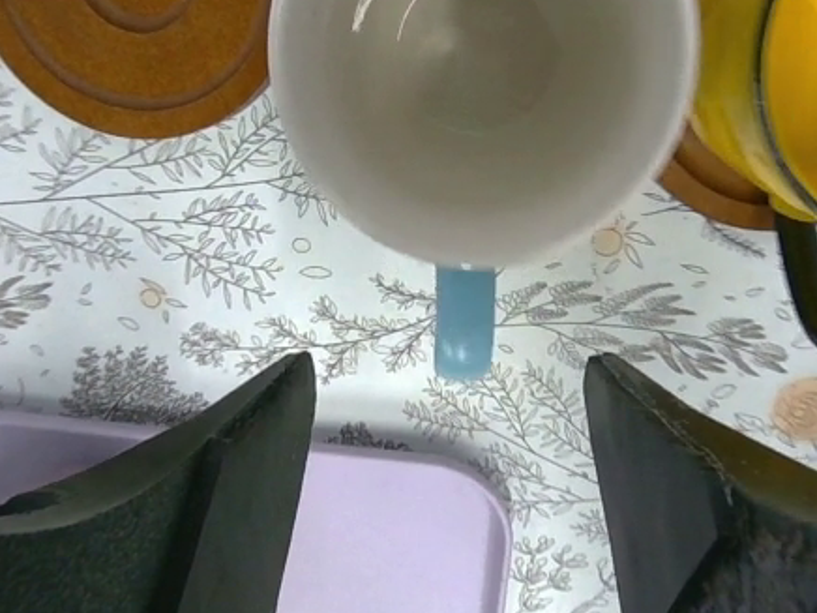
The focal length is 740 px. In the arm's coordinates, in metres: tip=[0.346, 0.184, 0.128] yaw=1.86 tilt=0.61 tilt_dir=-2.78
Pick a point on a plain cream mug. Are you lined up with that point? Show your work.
Plain cream mug: pixel (480, 47)
Spot straight below the gripper: (453, 344)
Gap right in the image: about 0.004 m
Gap up in the image: about 0.067 m
Image right, in the arm's axes = (cos(yaw), sin(yaw)) = (cos(1.86), sin(1.86)) = (-0.285, 0.958)
Image up, in the arm's axes = (-sin(yaw), cos(yaw)) = (-0.958, -0.285)
Move = gap right * image right + gap up * image up = 0.004 * (-0.285, 0.958) + 0.067 * (-0.958, -0.285) = (-0.065, -0.015) m
Goal = tip + move = (0.346, 0.184) + (-0.065, -0.015) = (0.281, 0.169) m
Length of the move = sqrt((-0.065)^2 + (-0.015)^2) = 0.067 m
Lined up (within 0.02 m)? 0.067 >= 0.02, so no
